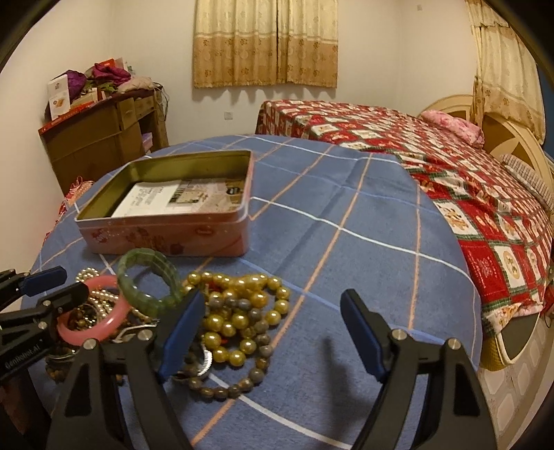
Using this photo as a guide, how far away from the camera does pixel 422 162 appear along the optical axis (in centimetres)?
36.4

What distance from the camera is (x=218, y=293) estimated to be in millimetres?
142

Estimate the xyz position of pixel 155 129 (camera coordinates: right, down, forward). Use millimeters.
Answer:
(-1010, -932, 1493)

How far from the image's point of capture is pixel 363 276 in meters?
0.168

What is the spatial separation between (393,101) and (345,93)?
0.797m

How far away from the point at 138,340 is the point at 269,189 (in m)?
0.244

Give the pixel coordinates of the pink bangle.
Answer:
[104,322]

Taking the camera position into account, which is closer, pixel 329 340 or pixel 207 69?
pixel 329 340

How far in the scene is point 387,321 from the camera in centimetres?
13.2

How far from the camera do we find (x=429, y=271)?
0.523 ft

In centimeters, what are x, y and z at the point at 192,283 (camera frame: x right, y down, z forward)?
(-6.1, 3.7, 15.5)

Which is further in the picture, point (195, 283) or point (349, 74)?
point (349, 74)

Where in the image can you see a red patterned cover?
[450, 172]

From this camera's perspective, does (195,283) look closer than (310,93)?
Yes

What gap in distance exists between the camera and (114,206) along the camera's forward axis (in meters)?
0.238

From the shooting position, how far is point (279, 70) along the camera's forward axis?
5.414ft

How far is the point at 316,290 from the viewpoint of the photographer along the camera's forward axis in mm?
161

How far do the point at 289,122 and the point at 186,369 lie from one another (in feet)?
2.960

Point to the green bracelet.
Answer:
(149, 276)

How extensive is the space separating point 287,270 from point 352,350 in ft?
0.279
